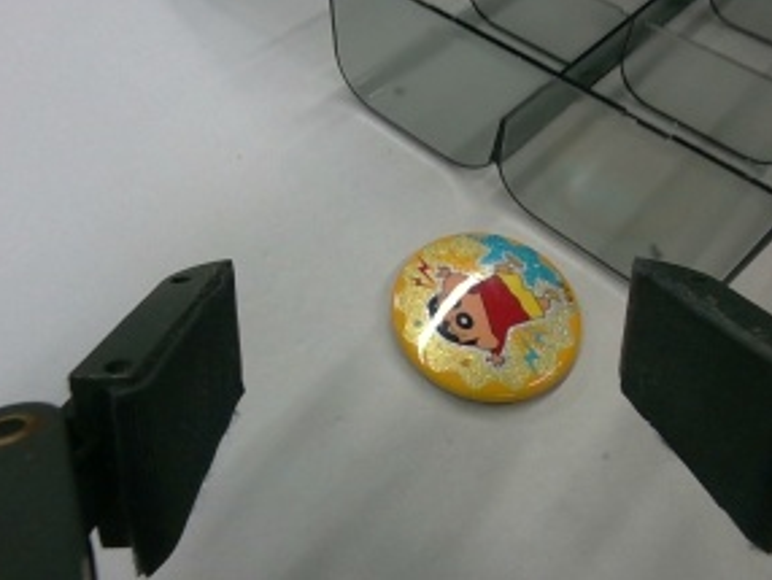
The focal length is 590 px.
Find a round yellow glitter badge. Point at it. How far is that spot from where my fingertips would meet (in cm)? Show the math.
Where the fingertips would meet: pixel (435, 295), depth ~ 11.4 cm
Round yellow glitter badge: pixel (487, 314), depth ~ 13.3 cm
Forward = object depth - fingertip depth = 13.3 - 11.4 = 1.9 cm
Right of the fingertips ~ 1.3 cm
Down from the fingertips ~ 0.6 cm
Total distance = sqrt(forward**2 + right**2 + down**2) = sqrt(1.9**2 + 1.3**2 + 0.6**2) = 2.4 cm
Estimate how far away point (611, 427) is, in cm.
12.4
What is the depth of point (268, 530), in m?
0.11
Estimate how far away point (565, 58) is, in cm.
19.0
